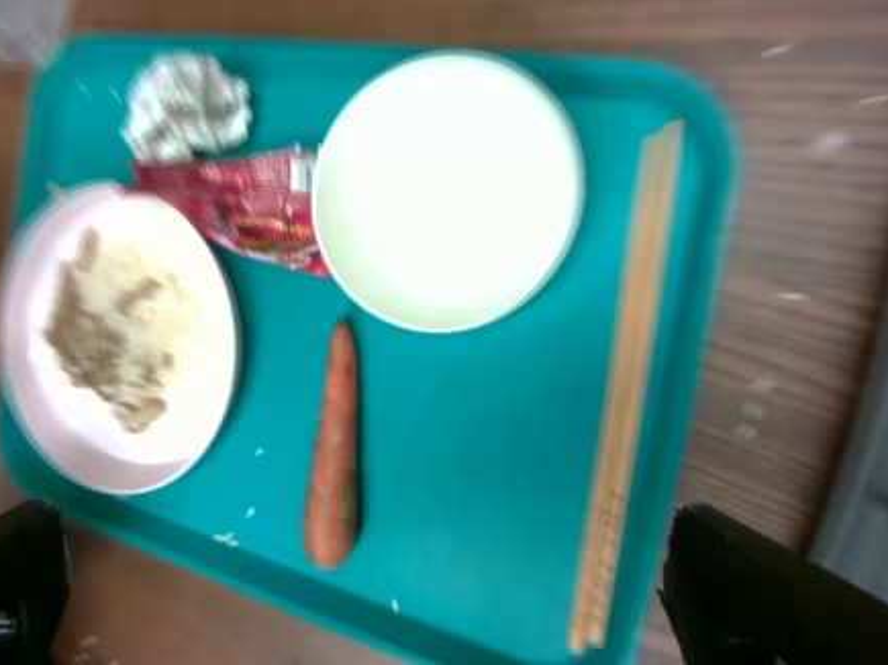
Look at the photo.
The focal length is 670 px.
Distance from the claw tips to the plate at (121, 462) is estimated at 36.4cm.
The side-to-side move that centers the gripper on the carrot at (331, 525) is 1.8cm to the left.
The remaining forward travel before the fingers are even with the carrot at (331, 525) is 18.8cm.
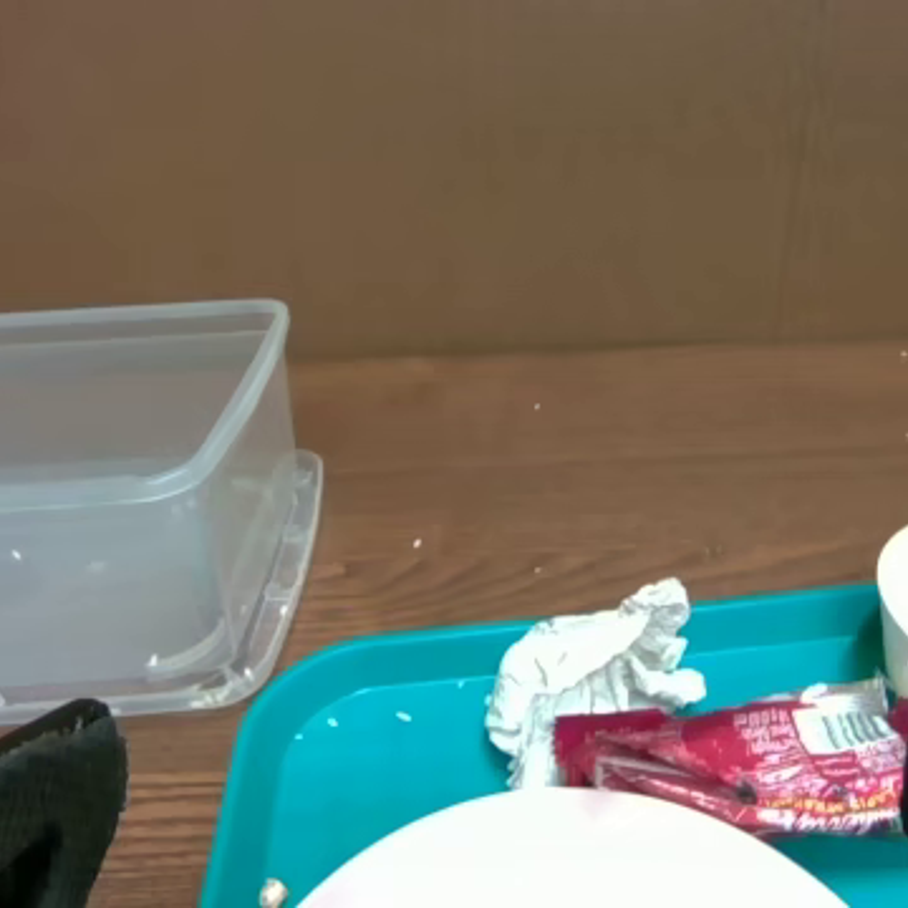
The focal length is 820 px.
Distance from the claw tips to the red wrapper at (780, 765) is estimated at 20.7cm.
